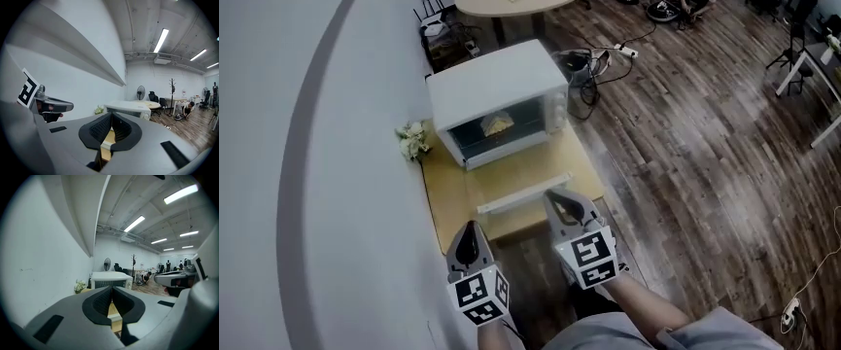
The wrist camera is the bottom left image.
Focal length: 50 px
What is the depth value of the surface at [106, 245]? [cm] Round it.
The surface at [106, 245] sits about 340 centimetres away.
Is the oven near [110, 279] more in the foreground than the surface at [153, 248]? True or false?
true
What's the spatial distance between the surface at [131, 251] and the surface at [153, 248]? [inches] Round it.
Somewhere around 108 inches.
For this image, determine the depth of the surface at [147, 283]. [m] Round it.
The camera is 2.63 metres from the surface at [147, 283].
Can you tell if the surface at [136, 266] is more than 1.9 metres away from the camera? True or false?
true
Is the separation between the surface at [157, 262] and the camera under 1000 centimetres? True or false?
true
